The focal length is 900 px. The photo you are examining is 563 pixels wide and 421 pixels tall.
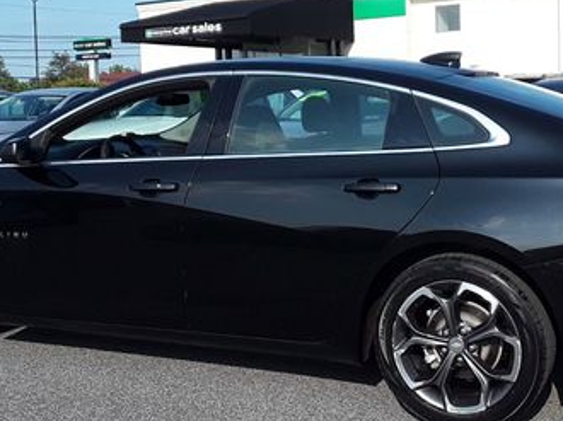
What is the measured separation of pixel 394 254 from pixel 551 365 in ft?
2.50

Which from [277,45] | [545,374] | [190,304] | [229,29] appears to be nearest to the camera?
[545,374]

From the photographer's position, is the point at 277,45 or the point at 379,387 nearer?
the point at 379,387

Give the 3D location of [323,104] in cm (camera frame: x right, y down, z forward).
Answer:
(19, -49, 411)

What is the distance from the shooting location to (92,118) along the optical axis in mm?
4651

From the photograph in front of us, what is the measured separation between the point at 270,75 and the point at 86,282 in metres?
1.35

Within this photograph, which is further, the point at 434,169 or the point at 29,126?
the point at 29,126

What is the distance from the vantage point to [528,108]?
12.5 ft

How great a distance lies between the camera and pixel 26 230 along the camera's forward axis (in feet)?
15.1

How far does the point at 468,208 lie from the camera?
11.8 ft

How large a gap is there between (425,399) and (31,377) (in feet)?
6.57

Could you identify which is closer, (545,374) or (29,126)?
(545,374)

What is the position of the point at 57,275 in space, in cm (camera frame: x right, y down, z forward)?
(-111, 32, 454)

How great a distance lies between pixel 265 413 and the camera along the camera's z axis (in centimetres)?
399

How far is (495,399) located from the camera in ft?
12.0

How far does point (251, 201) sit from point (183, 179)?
0.39 meters

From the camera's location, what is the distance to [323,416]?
12.9ft

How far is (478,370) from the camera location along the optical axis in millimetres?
3683

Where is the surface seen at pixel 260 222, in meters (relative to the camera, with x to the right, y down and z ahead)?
(-0.09, 0.05, 4.00)

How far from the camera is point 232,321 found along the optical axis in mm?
4149

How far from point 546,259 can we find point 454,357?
568mm

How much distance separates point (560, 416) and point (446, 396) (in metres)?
0.53

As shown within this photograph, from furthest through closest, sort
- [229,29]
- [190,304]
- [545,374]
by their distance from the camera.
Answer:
[229,29], [190,304], [545,374]
